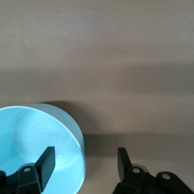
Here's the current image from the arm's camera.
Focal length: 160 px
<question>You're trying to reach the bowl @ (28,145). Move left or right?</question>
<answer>Left</answer>
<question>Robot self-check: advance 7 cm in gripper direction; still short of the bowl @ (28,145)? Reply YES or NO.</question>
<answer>NO</answer>
